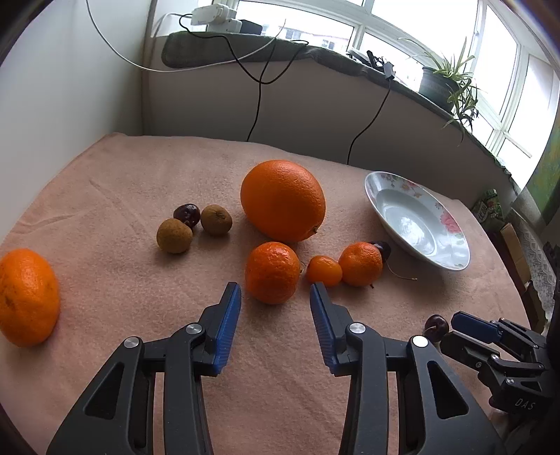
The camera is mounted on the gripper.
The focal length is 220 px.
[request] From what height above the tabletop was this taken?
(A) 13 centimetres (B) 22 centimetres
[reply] (A) 13 centimetres
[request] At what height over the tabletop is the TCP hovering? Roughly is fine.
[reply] 2 centimetres.
